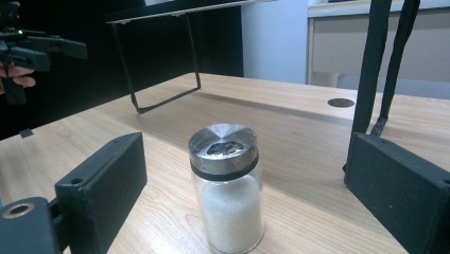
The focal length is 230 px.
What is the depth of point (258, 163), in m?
0.21
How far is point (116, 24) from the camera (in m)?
0.50
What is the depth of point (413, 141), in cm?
37.2
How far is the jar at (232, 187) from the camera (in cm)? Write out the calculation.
True size ≈ 5.9 cm
Edge pixels: (197, 192), (261, 184)
Size in pixels = √((261 - 197)² + (192 - 184)²) = 64 px
Distance from the camera = focal length × true size / size in pixels = 230 × 5.9 / 64 = 21.2 cm
